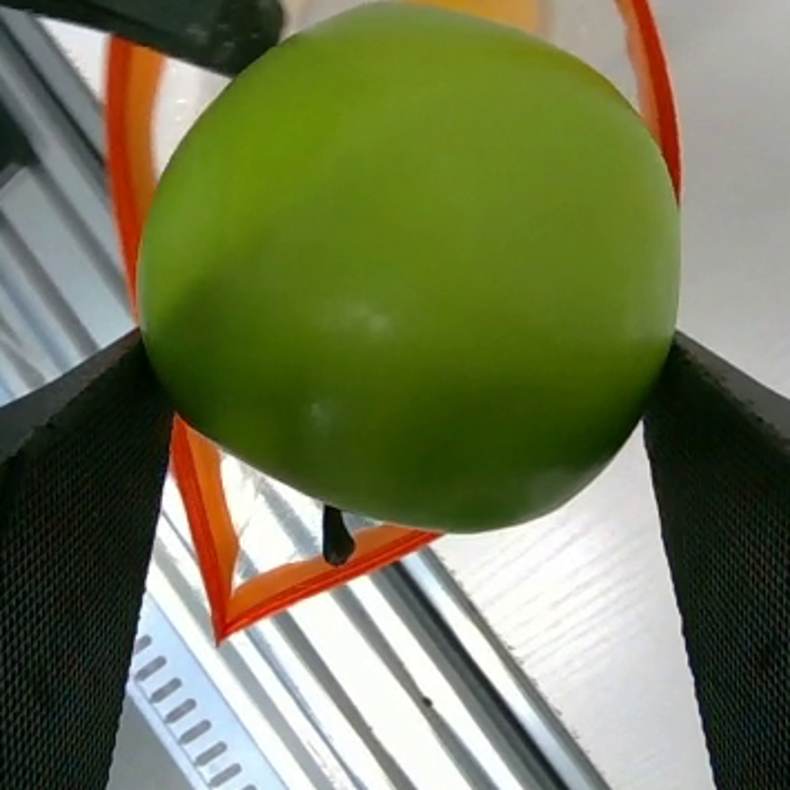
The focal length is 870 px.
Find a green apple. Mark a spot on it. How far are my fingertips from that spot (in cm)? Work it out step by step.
Where the fingertips would meet: pixel (403, 382), depth ≈ 14.9 cm
Green apple: pixel (408, 261), depth ≈ 10.9 cm
Forward = object depth − fingertip depth = 10.9 − 14.9 = -4.0 cm
Right of the fingertips ≈ 0.1 cm
Down from the fingertips ≈ -2.0 cm
Straight-line distance = √(forward² + right² + down²) = √((-4.0)² + 0.1² + (-2.0)²) = 4.5 cm
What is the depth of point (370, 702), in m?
0.365
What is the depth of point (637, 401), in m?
0.127
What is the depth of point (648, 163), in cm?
12.6
